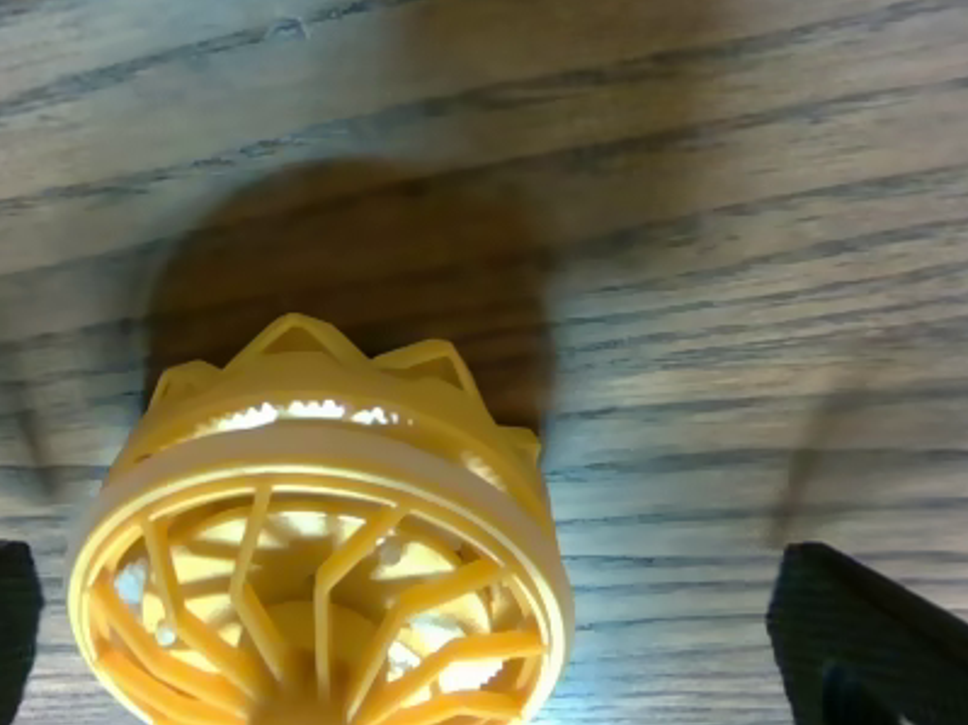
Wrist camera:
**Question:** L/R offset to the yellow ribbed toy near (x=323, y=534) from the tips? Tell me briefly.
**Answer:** About 6 mm to the left.

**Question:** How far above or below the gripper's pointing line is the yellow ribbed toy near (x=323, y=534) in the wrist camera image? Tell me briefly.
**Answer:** That's 22 mm up, gripper frame.

